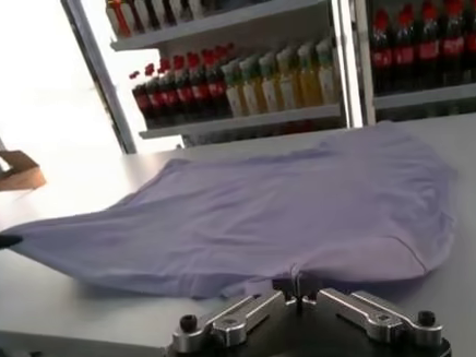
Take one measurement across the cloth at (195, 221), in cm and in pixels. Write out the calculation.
Actual size: about 54.2 cm
Edge pixels: (22, 240), (453, 195)
Apparent size = sqrt((453 - 22)^2 + (240 - 195)^2) = 433 px
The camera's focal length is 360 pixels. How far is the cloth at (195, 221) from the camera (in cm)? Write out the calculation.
Depth = focal length * actual size / apparent size = 360 * 54.2 / 433 = 45.1 cm
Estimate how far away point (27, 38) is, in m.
2.25
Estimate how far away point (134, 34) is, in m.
1.39
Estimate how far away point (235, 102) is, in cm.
136.3
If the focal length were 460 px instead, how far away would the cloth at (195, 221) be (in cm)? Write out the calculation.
Depth = focal length * actual size / apparent size = 460 * 54.2 / 433 = 57.6 cm
